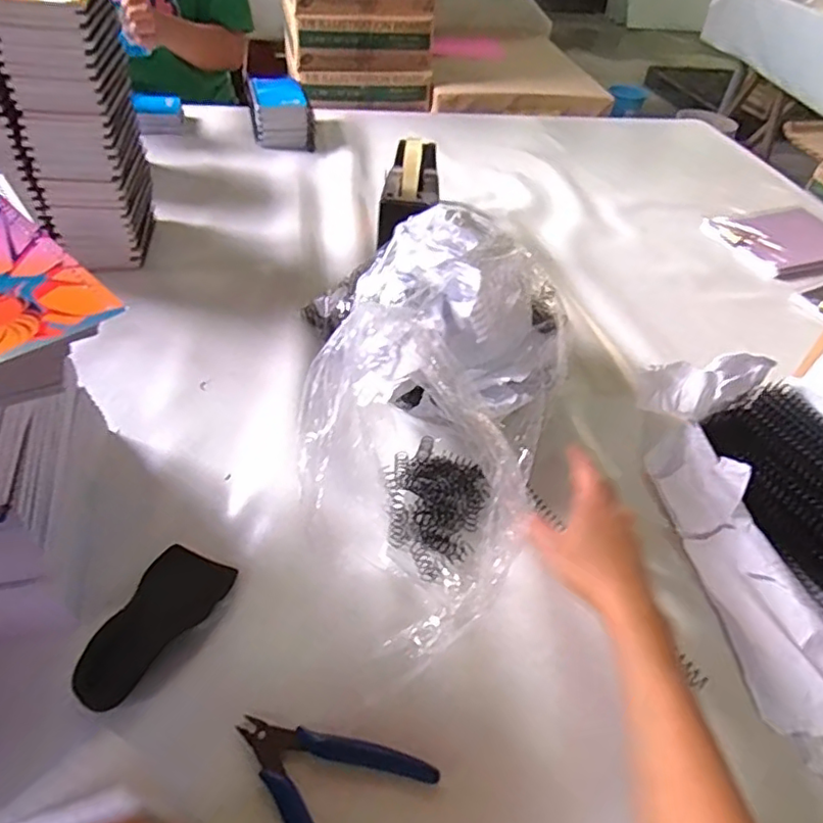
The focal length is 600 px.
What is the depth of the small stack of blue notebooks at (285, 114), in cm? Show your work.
Edges: (281, 76), (281, 149)
Real size ≈ 12.7 cm
Apparent size = 149 - 76 = 73 px
Distance = focal length · real size / apparent size = 600 · 12.7 / 73 = 104.4 cm
